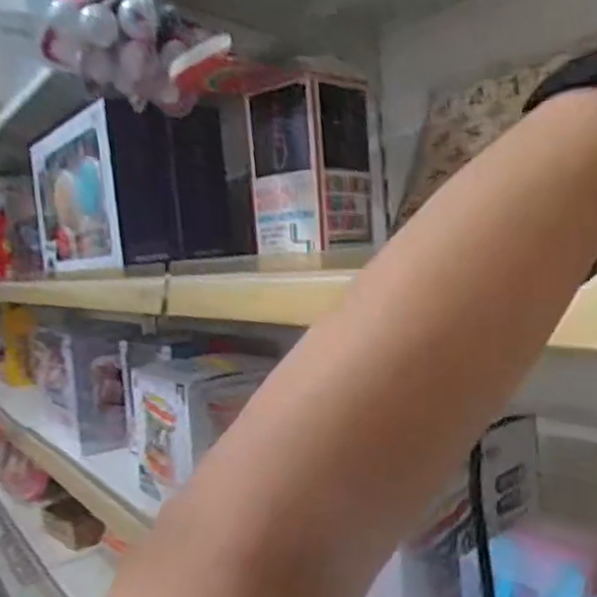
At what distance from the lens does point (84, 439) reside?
1.371 m

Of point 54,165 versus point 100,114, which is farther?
point 54,165

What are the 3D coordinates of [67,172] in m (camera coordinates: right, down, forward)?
(-0.378, -0.205, 1.026)

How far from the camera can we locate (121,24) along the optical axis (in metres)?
0.635

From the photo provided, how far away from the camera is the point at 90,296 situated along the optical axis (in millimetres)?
1224

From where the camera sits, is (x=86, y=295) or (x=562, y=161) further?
(x=86, y=295)

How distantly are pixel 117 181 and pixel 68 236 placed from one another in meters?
0.291

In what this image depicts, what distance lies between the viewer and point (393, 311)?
0.605 feet

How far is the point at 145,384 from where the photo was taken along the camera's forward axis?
1006 mm

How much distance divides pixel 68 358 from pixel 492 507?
1.012 m

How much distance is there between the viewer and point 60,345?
1316 mm

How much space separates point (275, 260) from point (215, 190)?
0.348 metres

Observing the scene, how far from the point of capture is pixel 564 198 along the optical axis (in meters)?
0.205

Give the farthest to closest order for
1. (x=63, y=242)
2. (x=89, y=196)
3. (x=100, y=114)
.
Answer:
(x=63, y=242)
(x=89, y=196)
(x=100, y=114)

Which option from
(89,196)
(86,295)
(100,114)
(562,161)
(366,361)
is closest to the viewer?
(366,361)

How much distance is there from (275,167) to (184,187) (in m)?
0.332

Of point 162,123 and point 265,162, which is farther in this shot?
point 162,123

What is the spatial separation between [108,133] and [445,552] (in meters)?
0.673

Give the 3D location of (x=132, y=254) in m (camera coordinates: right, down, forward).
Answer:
(-0.233, -0.061, 0.880)

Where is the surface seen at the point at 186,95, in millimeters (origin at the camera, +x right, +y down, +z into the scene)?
(-122, -221, 682)

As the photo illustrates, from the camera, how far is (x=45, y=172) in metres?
1.093

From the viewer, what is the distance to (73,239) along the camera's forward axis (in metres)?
1.106

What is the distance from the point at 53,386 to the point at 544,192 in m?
1.436
